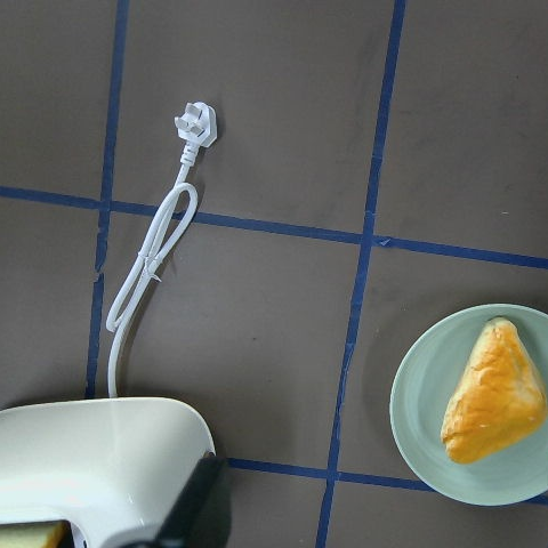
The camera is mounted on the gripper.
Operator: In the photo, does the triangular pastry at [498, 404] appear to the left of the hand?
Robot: no
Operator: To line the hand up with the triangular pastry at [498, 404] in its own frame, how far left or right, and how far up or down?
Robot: right by 4.7 in, then down by 3.4 in
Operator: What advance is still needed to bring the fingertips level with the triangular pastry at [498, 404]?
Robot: approximately 11.8 in
